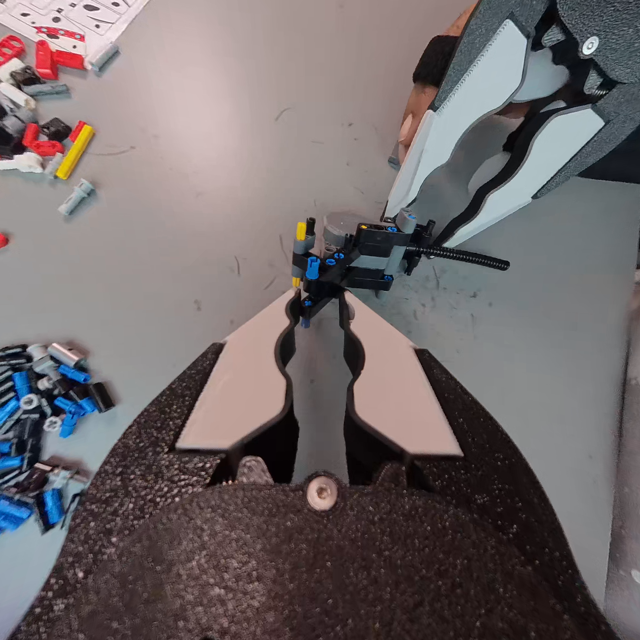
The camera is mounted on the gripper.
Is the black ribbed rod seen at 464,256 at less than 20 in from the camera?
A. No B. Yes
B.
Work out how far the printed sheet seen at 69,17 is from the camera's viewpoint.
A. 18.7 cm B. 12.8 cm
A.
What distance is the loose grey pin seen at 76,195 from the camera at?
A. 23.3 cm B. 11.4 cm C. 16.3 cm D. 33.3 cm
C.
